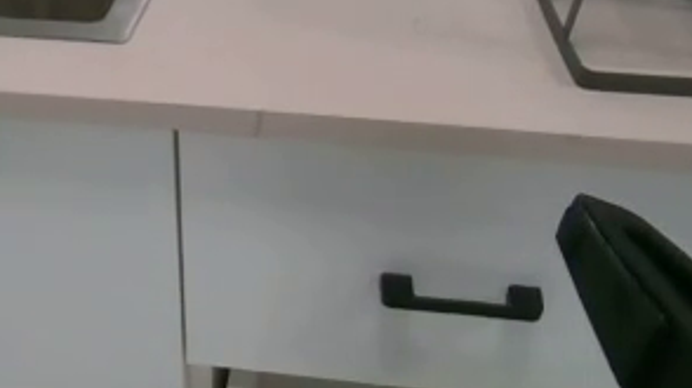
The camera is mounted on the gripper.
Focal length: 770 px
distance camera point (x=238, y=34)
49.8 cm
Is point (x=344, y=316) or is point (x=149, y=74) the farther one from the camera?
Point (x=344, y=316)
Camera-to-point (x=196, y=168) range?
46.1 cm
